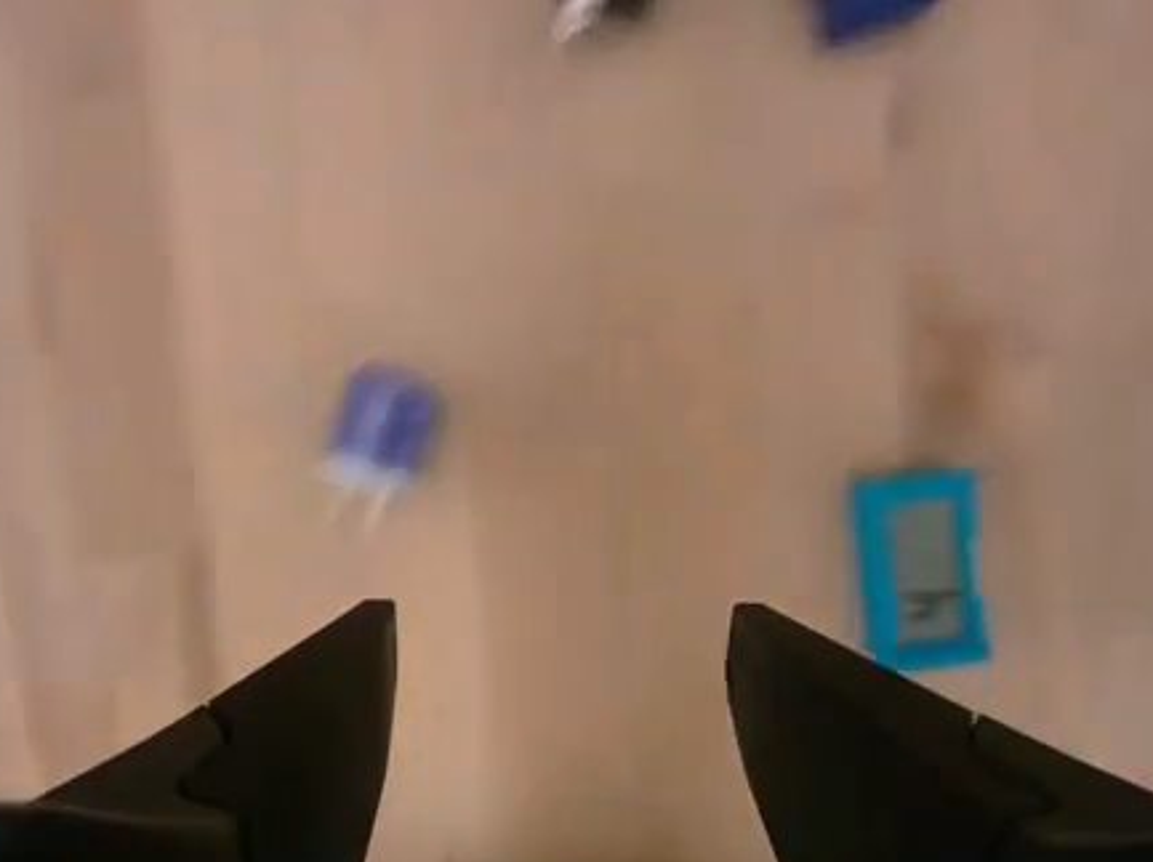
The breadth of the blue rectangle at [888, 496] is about 3.8 centimetres.
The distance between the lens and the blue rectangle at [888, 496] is 28.2 centimetres.
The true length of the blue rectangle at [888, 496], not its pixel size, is 6.5 centimetres.
